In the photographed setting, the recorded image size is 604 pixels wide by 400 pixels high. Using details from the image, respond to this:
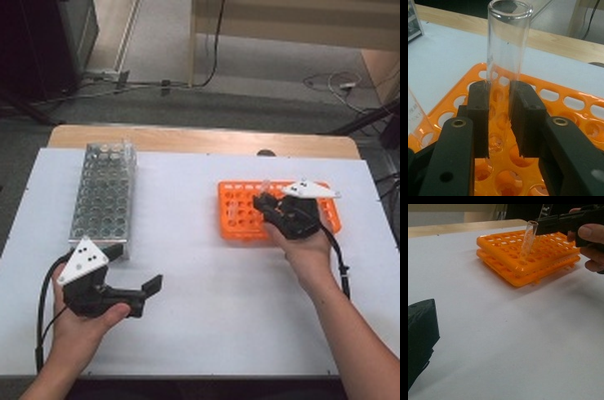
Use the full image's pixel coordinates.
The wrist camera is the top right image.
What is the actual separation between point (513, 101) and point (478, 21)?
15.02 inches

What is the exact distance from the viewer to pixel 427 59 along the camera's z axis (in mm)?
285

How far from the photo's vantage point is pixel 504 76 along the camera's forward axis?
0.08m

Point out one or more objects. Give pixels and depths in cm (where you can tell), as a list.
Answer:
- orange rack (574, 108): 17.3 cm
- clear glass tube (505, 52)

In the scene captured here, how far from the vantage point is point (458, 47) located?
1.010 feet

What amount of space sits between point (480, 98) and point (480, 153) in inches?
1.03

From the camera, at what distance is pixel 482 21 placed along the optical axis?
1.372ft

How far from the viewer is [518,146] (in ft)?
0.29

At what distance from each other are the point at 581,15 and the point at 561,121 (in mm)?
1536

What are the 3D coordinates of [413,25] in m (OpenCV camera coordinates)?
(-0.174, -0.136, 0.315)

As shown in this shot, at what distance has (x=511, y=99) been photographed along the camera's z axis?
3.48 inches

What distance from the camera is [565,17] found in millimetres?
1948

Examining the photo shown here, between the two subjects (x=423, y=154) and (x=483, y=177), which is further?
(x=483, y=177)

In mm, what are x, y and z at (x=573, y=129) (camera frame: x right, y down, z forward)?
(26, 12, 73)

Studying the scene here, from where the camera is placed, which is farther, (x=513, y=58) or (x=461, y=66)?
(x=461, y=66)

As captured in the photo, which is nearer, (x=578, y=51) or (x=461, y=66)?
(x=461, y=66)

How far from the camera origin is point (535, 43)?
35.7 cm

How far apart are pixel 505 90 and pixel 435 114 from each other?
93 mm
